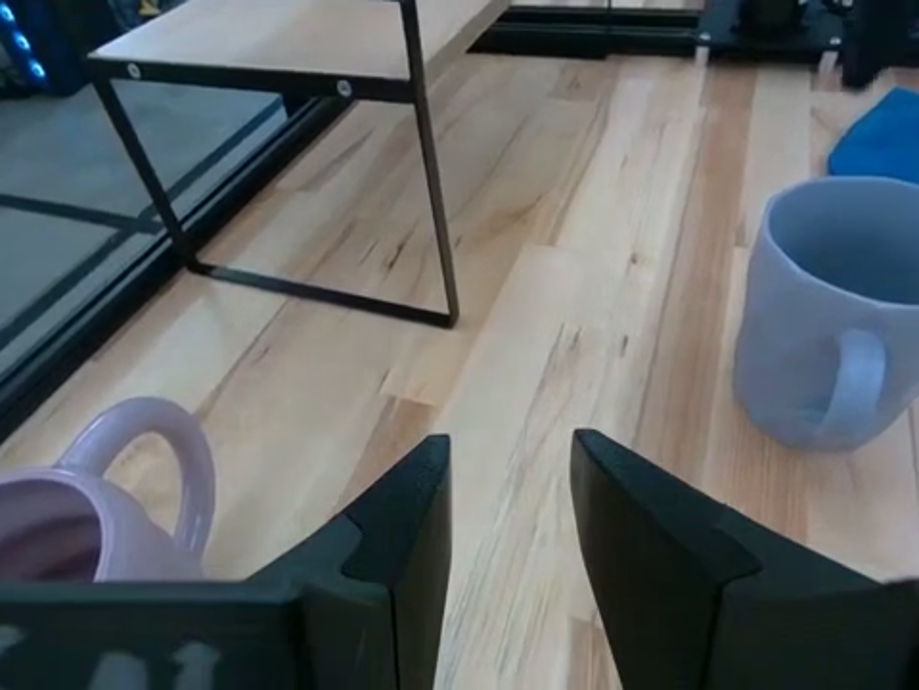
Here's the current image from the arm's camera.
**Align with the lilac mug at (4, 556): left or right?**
left

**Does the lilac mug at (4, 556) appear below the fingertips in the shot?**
yes

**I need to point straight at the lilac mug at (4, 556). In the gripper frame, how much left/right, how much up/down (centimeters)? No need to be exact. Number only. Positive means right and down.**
[-15, 7]

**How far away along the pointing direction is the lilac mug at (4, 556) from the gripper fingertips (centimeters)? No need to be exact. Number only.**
7

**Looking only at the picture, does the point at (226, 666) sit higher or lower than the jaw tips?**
lower

